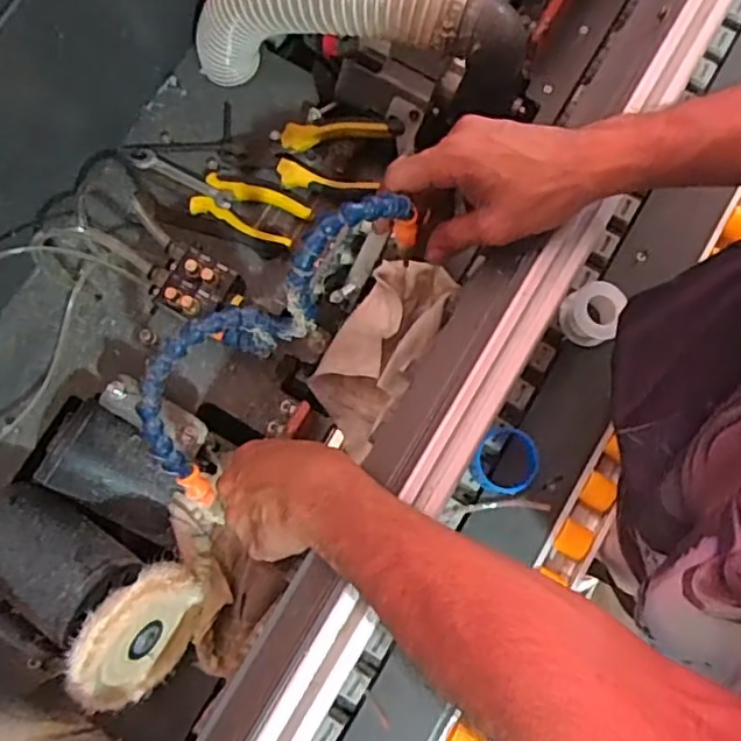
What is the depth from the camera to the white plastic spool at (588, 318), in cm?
56.8
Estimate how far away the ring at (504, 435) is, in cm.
54.5
